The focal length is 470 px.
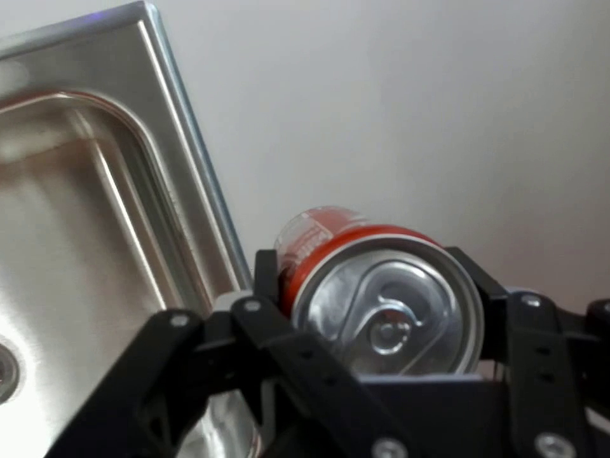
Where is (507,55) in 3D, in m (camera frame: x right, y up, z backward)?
(0.147, 0.127, -0.353)

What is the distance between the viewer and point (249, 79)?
29.8 centimetres

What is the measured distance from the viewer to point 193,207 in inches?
11.65

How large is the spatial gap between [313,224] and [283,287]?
0.107ft

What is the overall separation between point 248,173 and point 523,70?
0.727 ft

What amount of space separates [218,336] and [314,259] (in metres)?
0.041

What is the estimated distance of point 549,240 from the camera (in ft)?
1.311

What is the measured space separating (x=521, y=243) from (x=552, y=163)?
67 mm

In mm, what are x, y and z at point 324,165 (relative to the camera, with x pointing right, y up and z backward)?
(13, 44, -325)

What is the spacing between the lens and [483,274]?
14.5 cm

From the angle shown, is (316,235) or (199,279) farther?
(199,279)

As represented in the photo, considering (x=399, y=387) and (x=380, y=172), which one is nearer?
(x=399, y=387)

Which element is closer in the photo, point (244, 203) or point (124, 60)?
point (124, 60)

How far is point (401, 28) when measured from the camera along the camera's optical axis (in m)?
0.323

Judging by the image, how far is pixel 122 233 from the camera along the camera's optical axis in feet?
0.995

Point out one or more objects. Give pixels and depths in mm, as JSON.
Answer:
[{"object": "sink", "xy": [129, 70], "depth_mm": 268}]

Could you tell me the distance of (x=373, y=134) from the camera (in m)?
0.332

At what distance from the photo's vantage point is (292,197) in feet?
1.059
